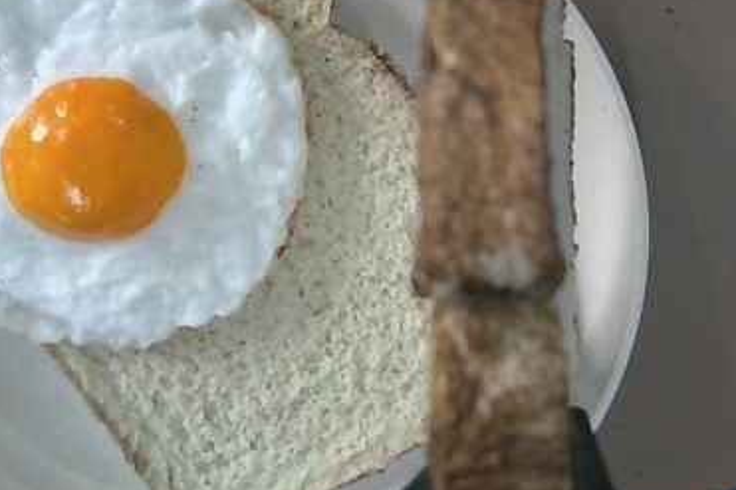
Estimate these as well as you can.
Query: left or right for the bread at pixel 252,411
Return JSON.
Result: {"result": "left"}
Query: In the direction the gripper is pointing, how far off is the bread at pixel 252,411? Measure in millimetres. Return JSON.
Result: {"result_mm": 62}
